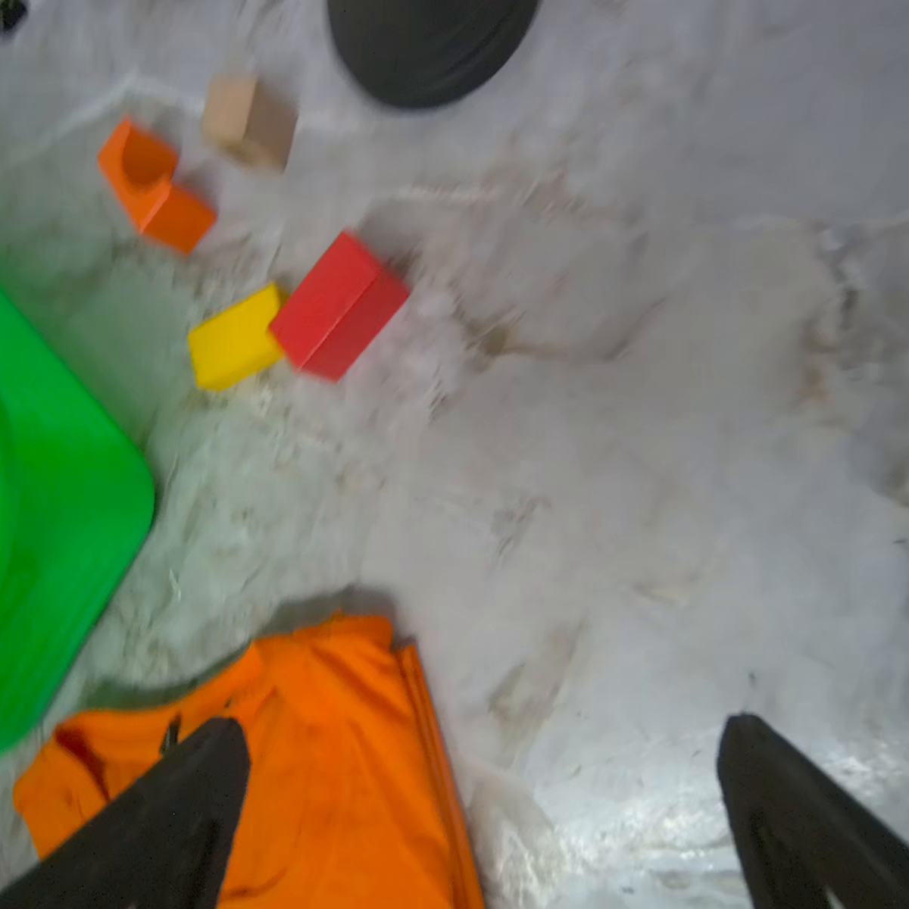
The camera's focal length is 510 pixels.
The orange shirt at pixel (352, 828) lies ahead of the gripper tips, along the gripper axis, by 6 cm.
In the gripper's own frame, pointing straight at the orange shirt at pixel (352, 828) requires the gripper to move down.
